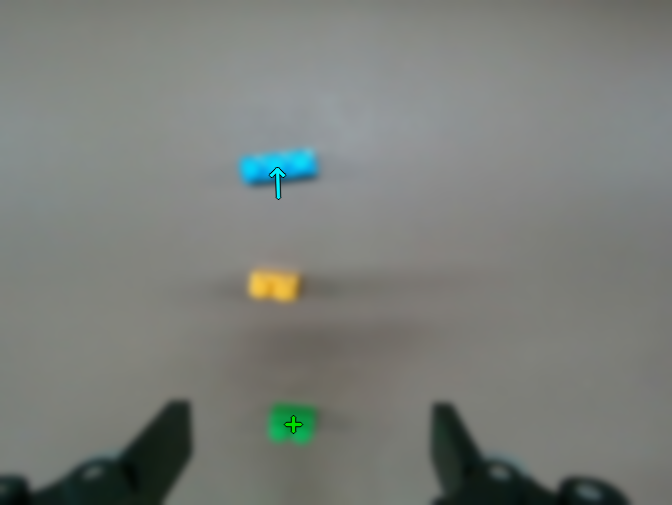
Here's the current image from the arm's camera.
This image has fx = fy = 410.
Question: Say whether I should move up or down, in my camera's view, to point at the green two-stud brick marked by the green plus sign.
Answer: down

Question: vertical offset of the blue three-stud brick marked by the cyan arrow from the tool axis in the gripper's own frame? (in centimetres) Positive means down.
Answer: -14.2

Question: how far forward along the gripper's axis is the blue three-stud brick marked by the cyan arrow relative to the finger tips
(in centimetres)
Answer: 36.0

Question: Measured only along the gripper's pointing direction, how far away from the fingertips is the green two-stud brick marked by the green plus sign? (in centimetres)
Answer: 39.3

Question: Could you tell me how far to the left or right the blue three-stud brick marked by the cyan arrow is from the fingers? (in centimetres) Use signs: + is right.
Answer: -6.8

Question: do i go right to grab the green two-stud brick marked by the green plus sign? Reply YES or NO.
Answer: NO

